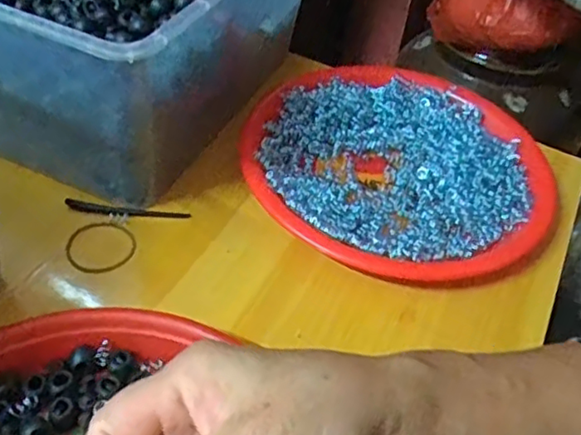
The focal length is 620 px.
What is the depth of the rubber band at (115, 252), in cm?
40.4
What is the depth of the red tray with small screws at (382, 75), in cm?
46.1
